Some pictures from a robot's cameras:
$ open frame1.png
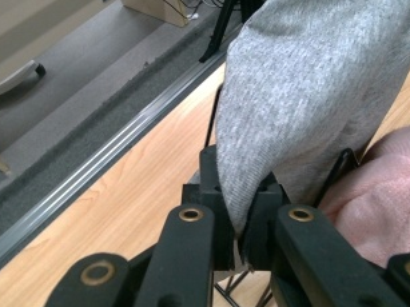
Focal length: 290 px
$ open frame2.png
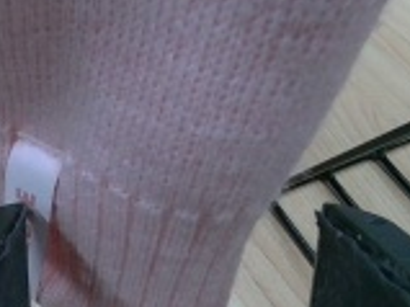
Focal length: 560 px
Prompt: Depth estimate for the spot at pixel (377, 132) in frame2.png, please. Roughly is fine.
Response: Depth: 30 centimetres.

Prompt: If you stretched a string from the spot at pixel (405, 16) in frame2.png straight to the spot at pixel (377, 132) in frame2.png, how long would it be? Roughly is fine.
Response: 10 centimetres

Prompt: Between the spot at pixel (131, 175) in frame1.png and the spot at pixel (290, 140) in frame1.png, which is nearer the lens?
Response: That would be the spot at pixel (290, 140) in frame1.png.

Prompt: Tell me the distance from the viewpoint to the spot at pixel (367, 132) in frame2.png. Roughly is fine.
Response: Depth: 30 centimetres.

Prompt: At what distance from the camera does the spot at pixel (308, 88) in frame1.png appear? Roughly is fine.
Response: 8 centimetres or so.

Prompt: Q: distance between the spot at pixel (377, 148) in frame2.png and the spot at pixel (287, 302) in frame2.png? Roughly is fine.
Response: That's roughly 10 centimetres.

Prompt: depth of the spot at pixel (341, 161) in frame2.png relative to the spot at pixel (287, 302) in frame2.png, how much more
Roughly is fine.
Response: Depth difference is 5 centimetres.

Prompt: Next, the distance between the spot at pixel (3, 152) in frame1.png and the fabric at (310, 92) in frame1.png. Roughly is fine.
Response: About 157 centimetres.

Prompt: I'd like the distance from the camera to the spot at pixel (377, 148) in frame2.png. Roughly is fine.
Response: It's roughly 29 centimetres from the lens.

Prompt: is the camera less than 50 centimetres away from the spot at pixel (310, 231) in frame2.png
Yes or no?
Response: yes

